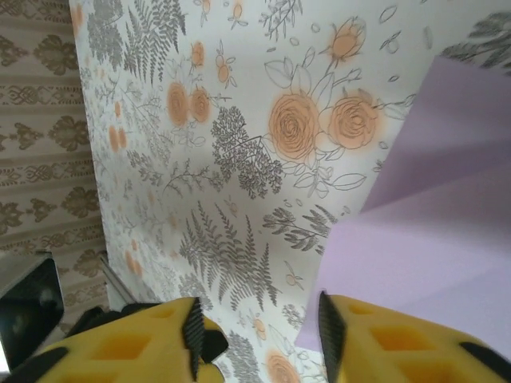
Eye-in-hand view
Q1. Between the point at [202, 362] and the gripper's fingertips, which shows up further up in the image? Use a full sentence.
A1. In the image, the gripper's fingertips appear further up.

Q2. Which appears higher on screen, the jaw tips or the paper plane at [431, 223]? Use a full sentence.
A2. The paper plane at [431, 223] is higher in the image.

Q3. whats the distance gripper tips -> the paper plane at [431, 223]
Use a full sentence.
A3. The paper plane at [431, 223] sits 9.0 centimeters from the gripper's fingertips.

